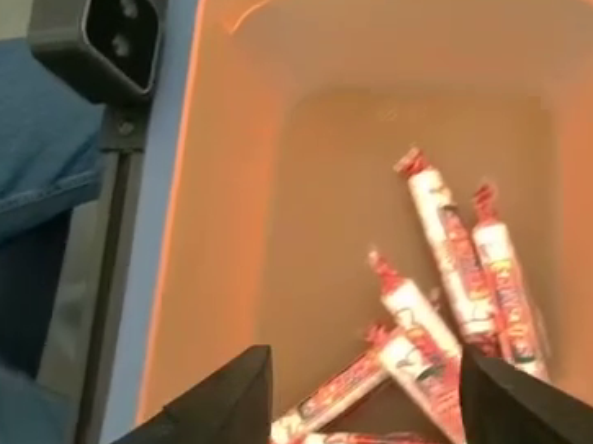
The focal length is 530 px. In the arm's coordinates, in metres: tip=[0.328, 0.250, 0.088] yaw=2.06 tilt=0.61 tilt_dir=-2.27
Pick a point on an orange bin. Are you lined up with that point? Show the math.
Orange bin: pixel (402, 175)
Going straight down, the gripper lands at: (407, 371)
Offset right in the picture ~ -0.003 m
Offset up in the picture ~ 0.076 m
Picture right, in the arm's axes = (cos(yaw), sin(yaw)) = (cos(2.06), sin(2.06)) = (-0.470, 0.883)
Picture up, in the arm's axes = (-sin(yaw), cos(yaw)) = (-0.883, -0.470)
Move = offset right * picture right + offset up * picture up = -0.003 * (-0.470, 0.883) + 0.076 * (-0.883, -0.470) = (-0.066, -0.038) m
Target = tip + move = (0.328, 0.250) + (-0.066, -0.038) = (0.262, 0.212) m
Distance to move = sqrt((-0.066)**2 + (-0.038)**2) = 0.076 m
Lined up (within 0.02 m)? 0.076 >= 0.02, so no
